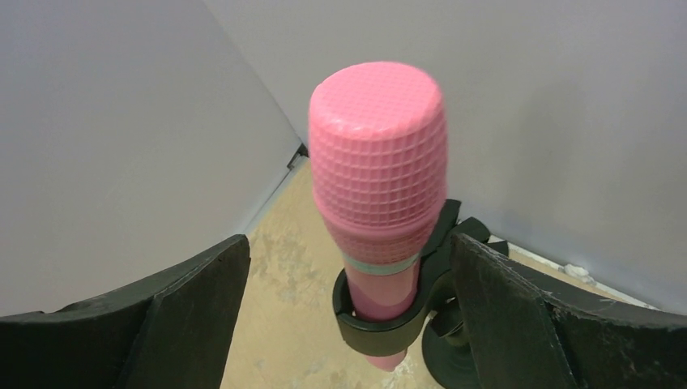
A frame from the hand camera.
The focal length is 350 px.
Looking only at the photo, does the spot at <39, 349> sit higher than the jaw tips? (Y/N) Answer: N
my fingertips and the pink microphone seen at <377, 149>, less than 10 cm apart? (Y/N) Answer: Y
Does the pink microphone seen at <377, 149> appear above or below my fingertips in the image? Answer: above
